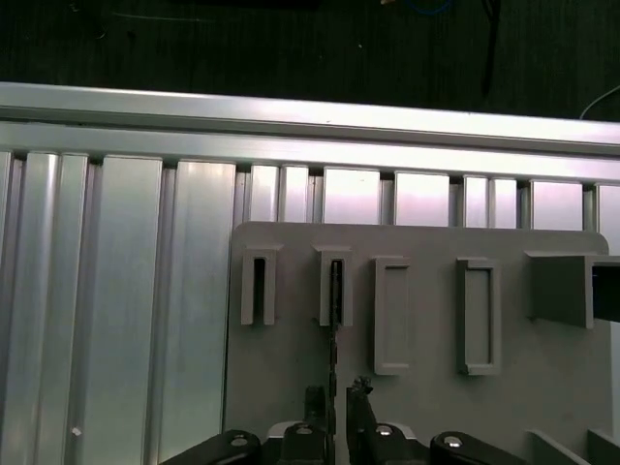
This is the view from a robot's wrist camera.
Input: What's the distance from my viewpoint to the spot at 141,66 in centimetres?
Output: approx. 101.0 centimeters
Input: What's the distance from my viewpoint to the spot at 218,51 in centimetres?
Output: approx. 101.8 centimeters
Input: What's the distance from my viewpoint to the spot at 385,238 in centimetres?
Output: approx. 20.3 centimeters
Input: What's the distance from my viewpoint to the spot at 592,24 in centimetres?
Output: approx. 111.6 centimeters
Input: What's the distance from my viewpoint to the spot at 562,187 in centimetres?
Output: approx. 21.8 centimeters
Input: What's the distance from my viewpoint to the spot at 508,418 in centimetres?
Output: approx. 20.3 centimeters
